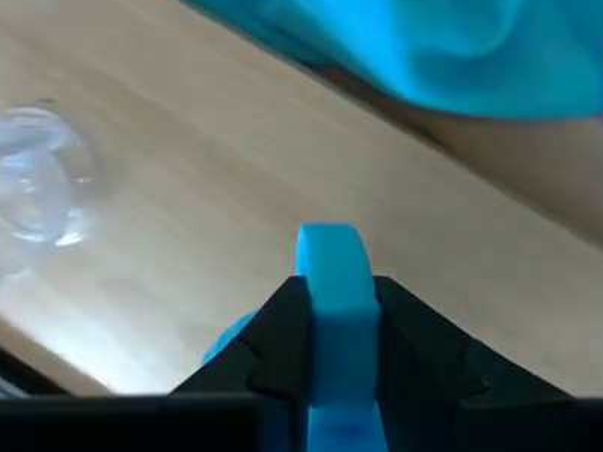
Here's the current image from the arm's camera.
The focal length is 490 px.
(1) Depth reading at the bright blue mug at column 330, row 267? Use centimetres.
Solution: 9.9 cm from the camera.
(2) The point at column 143, row 59 — depth? Use centimetres.
Solution: Close to 19.6 cm.
(3) I want to know how far the point at column 336, row 219 is from the bright blue mug at column 330, row 267. Use centimetres.
Solution: Around 10.2 cm, point to point.
(4) Depth-wise, the point at column 67, row 158 or the point at column 496, row 222: which comes first?
Solution: The point at column 496, row 222, by the look of it.
(5) Determine whether the point at column 213, row 88 or the point at column 190, row 256 is closer to the camera.
Solution: It's the point at column 213, row 88.
